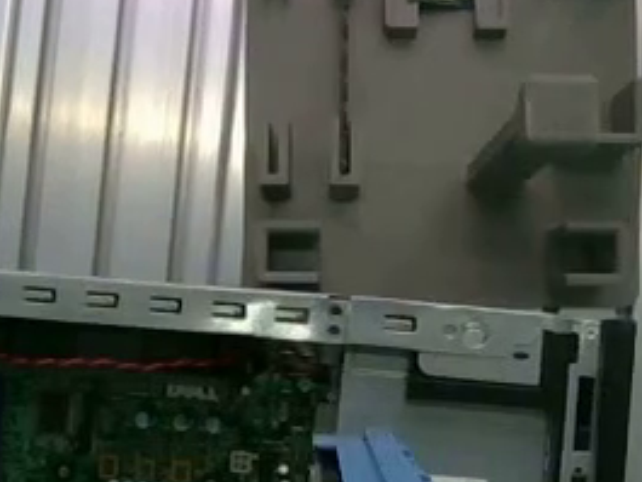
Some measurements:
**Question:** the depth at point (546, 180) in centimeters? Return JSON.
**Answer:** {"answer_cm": 50.8}

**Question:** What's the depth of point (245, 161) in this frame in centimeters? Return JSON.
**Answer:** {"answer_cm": 50.8}

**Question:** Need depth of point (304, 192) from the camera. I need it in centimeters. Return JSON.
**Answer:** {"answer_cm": 50.7}

